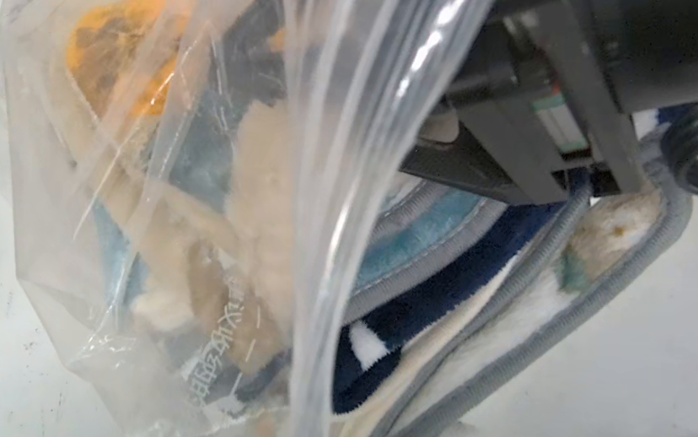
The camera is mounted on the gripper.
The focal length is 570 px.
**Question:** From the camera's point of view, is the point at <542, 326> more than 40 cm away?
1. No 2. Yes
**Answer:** 1

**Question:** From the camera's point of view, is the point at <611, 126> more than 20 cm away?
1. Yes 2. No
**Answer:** 2

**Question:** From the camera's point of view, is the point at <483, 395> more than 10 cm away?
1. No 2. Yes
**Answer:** 2

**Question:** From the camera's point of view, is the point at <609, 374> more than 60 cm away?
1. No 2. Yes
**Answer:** 1

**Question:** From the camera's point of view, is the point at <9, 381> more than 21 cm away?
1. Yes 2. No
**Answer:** 1

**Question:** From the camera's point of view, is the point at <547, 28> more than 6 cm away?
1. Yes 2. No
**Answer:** 1

